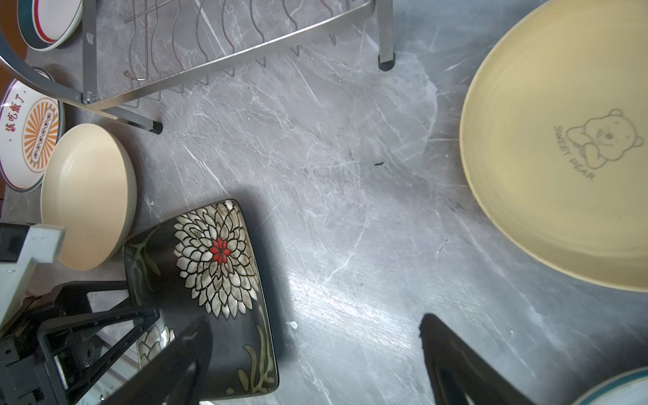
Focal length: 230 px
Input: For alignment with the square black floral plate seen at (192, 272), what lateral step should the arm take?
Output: Left 14.8 centimetres
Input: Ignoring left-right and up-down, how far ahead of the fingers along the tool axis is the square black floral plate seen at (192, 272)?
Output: 14.8 centimetres
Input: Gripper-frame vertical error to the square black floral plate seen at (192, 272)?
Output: Down 11.4 centimetres
